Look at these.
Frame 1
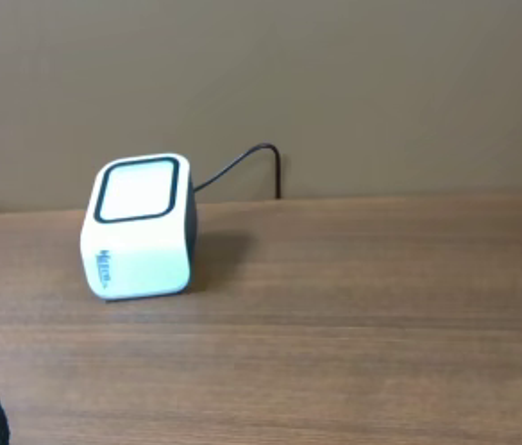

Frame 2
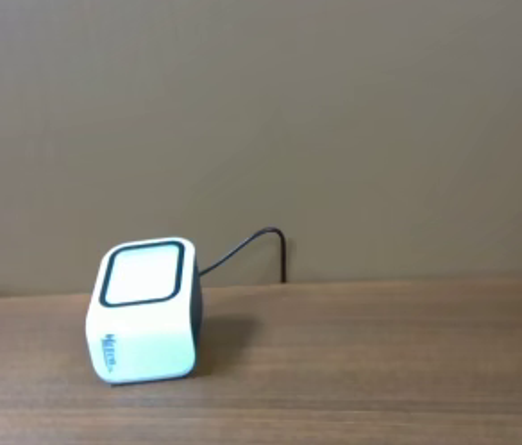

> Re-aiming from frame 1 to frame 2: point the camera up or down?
up
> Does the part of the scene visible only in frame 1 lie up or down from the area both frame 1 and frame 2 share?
down
